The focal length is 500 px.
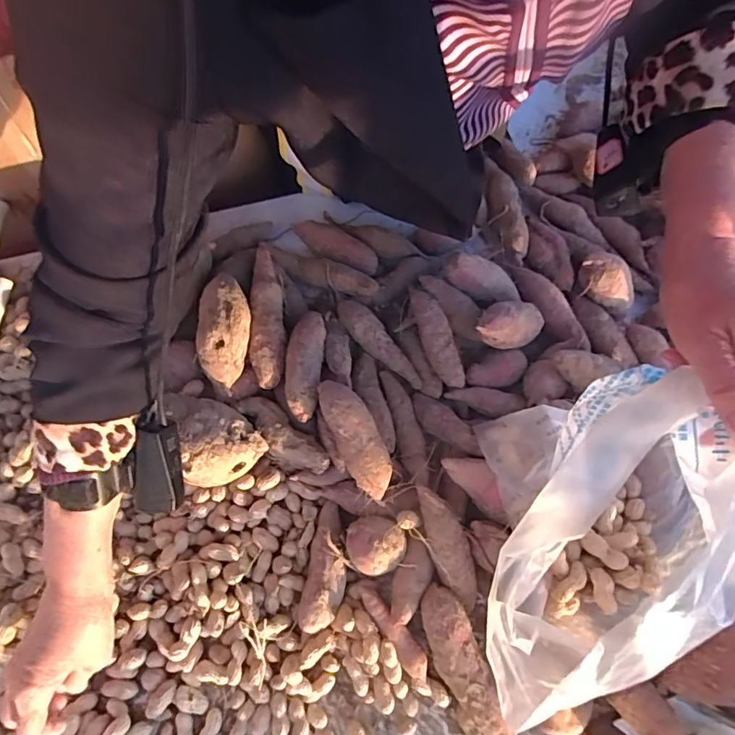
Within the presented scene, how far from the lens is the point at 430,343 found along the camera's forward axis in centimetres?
52.7

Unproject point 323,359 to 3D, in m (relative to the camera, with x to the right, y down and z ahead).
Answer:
(-0.048, -0.008, 0.532)

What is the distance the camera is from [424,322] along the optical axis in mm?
531

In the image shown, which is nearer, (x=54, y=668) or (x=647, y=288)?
(x=54, y=668)

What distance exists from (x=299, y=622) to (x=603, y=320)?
0.458 m

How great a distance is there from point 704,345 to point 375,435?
0.279m

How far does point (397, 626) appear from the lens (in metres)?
0.463

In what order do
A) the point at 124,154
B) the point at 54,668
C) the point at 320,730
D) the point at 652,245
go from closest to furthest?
the point at 124,154 < the point at 54,668 < the point at 320,730 < the point at 652,245

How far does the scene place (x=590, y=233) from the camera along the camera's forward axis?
617mm

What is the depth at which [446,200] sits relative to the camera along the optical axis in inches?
12.65

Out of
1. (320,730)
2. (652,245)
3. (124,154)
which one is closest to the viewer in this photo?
(124,154)

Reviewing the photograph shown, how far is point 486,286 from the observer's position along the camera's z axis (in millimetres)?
547

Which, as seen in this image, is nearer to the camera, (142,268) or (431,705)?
(142,268)

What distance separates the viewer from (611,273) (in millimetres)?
554

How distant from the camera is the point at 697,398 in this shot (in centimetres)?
31.1

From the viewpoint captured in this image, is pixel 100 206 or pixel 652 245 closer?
pixel 100 206

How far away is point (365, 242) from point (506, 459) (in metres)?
0.300

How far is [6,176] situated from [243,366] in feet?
1.133

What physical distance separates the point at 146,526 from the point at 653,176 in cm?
53.9

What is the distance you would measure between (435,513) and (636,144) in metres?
0.347

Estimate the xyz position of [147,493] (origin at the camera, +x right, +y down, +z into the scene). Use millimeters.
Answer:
(-173, 99, 390)

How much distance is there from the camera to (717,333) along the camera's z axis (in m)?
0.294

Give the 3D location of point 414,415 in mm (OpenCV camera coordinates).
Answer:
(51, 52, 541)
